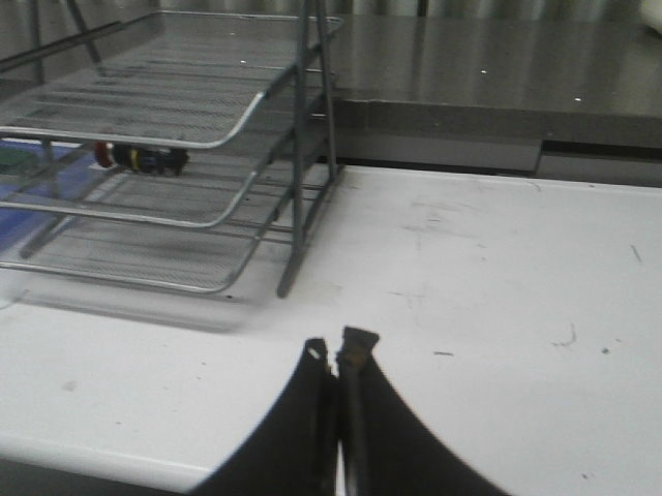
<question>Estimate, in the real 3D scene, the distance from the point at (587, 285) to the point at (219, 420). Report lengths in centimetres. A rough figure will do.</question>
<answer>Best guess: 36 centimetres.</answer>
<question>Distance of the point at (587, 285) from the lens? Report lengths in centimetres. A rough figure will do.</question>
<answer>Its depth is about 49 centimetres.</answer>
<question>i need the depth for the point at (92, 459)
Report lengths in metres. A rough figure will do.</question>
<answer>0.34 metres.</answer>
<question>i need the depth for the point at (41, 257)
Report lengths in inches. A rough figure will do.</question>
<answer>The point at (41, 257) sits about 21 inches away.</answer>
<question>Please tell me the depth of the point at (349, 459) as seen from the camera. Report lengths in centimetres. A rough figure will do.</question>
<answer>Around 8 centimetres.</answer>
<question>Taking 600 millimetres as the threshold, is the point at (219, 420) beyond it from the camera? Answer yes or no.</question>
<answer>no</answer>
